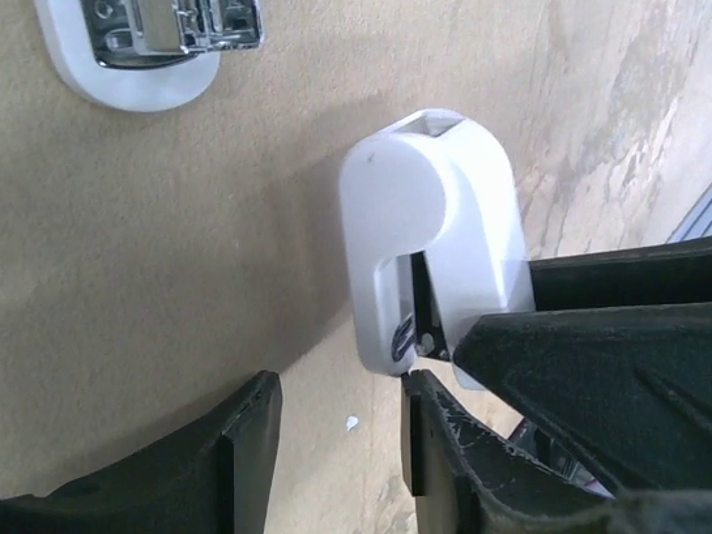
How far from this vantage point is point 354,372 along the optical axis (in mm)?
180

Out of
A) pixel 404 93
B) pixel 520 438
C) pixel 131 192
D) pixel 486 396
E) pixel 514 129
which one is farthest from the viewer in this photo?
pixel 520 438

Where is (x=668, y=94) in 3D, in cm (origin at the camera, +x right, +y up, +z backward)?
(20.0, 11.0, -35.4)

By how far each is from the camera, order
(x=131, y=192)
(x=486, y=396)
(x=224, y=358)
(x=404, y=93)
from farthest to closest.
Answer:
(x=486, y=396), (x=404, y=93), (x=224, y=358), (x=131, y=192)

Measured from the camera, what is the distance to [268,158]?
13.6cm

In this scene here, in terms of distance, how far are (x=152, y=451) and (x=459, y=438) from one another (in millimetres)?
51

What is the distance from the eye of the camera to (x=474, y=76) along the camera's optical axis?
0.191 meters

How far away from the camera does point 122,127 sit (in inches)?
4.28

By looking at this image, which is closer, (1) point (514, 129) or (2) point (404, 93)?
(2) point (404, 93)

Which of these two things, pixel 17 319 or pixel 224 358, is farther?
pixel 224 358

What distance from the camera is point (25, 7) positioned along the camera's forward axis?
0.307 ft

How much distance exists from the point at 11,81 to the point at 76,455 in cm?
7.3

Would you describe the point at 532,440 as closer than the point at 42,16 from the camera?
No

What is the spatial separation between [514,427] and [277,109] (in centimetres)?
22.9

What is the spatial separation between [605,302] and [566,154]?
0.487ft

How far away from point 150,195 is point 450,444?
7.6cm

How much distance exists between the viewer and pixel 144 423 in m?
0.127

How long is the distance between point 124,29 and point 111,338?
60mm

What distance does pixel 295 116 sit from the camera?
13.9 centimetres

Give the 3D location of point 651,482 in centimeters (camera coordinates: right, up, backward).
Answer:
(6.0, -4.4, -11.0)

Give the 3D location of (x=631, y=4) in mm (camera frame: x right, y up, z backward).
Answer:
(137, 130, -276)

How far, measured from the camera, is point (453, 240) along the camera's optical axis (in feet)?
0.377

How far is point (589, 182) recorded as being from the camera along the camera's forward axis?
29.1 centimetres
